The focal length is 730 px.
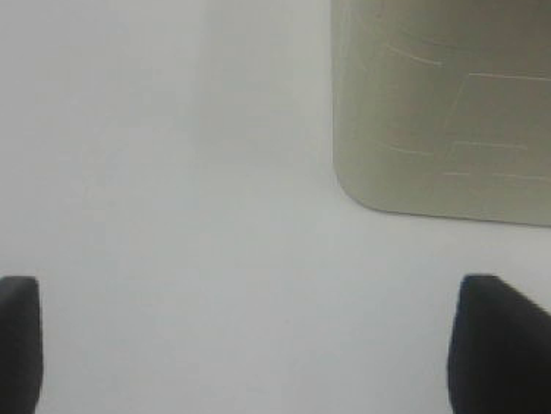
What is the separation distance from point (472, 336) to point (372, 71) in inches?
9.33

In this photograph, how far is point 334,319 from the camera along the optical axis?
1.249 ft

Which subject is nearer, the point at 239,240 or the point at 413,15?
the point at 413,15

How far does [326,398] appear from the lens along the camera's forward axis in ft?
1.173

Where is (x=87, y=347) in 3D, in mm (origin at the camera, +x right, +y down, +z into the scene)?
(-91, 67, 361)

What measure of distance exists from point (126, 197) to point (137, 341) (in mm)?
87

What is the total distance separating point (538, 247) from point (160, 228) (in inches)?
8.20

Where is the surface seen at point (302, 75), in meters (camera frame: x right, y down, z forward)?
(0.018, -0.087, 0.479)

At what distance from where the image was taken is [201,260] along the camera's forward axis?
1.290 feet

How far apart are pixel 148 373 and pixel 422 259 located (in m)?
0.157

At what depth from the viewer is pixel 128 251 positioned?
1.289 feet

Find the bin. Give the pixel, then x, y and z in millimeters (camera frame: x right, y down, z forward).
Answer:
(481, 104), at (93, -46, 334)

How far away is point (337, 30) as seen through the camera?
0.438m

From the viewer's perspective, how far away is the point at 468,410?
0.118 meters

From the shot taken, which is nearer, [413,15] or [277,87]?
[413,15]

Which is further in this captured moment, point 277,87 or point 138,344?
point 277,87

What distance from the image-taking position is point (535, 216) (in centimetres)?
41.1

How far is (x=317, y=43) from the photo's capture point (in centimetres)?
49.9
